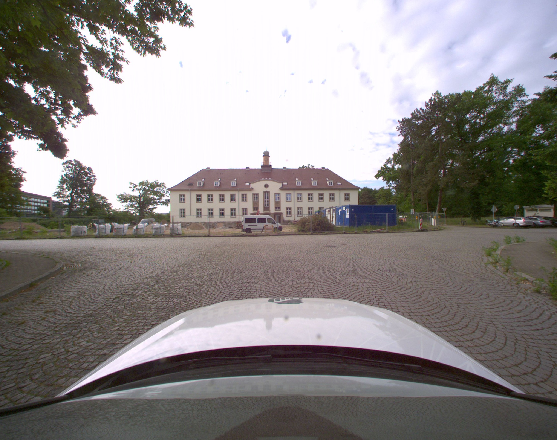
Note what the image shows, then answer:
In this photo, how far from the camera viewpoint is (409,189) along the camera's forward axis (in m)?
46.7

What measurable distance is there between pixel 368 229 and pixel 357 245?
1285 cm

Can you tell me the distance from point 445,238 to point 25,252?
2552cm

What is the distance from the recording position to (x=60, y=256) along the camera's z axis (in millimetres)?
10123

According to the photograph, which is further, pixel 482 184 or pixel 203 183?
pixel 203 183

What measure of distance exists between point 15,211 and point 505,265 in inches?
4023

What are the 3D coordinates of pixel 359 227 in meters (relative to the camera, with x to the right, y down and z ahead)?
(9.09, 1.00, 24.45)

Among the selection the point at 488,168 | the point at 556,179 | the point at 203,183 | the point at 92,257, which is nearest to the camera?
the point at 92,257

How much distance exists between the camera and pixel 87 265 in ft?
25.4

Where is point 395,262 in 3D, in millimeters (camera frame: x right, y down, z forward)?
(3784, 1454, 6986)

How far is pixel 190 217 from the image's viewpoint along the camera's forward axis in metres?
54.0

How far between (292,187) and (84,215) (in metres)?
78.7

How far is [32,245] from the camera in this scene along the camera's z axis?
14406mm

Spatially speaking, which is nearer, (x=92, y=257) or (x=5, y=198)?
(x=92, y=257)

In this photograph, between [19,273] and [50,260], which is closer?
[19,273]

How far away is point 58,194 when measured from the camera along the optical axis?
66.6m

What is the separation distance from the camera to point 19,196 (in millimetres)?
61906

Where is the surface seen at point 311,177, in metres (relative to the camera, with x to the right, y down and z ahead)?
(8.42, -11.74, 60.27)

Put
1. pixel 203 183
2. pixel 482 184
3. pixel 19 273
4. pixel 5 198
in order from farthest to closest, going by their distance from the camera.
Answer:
pixel 5 198
pixel 203 183
pixel 482 184
pixel 19 273

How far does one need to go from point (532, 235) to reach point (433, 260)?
1672 cm

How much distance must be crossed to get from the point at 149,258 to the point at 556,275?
12.7 meters

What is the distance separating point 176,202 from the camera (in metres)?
54.0

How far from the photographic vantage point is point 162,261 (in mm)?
7939
